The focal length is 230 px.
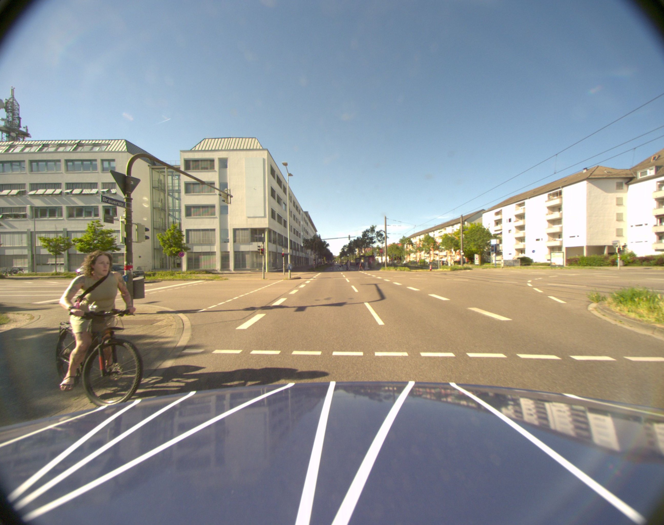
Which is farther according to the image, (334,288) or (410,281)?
(410,281)

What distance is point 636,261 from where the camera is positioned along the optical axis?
34.6 metres

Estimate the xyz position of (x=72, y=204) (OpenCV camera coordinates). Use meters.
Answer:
(-39.60, -9.15, 35.46)

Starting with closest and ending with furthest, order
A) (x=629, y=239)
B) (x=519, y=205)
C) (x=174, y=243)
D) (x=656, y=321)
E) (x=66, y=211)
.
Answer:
(x=656, y=321) → (x=174, y=243) → (x=66, y=211) → (x=629, y=239) → (x=519, y=205)

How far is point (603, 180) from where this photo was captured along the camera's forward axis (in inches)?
1567

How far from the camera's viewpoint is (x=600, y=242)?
40.0 meters

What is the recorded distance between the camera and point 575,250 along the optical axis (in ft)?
143

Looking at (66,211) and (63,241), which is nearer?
(63,241)

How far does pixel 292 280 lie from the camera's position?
2024 centimetres

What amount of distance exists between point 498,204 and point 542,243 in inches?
827

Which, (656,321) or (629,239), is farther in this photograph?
(629,239)

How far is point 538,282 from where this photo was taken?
15.2 m

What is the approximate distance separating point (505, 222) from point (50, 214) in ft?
294

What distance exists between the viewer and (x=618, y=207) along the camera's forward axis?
131 feet

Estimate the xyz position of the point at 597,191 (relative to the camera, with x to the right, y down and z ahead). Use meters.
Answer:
(45.10, -12.64, 39.83)

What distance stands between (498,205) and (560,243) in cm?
2214

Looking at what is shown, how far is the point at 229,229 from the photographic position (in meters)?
35.7

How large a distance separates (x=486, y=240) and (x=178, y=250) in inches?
2102

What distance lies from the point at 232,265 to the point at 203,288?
68.2 feet

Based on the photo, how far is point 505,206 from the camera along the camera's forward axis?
192 ft

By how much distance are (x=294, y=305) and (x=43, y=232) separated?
167ft

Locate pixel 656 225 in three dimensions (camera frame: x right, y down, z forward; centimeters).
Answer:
(5047, -613, 3639)

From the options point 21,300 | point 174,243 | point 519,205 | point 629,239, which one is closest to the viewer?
point 21,300
